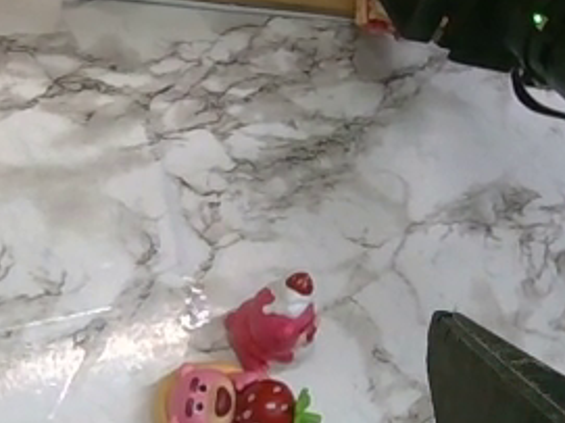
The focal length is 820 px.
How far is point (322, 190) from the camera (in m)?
0.51
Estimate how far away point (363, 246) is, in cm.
50.5
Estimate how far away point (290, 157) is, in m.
0.50
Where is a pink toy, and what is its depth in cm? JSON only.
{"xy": [274, 324], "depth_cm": 40.1}
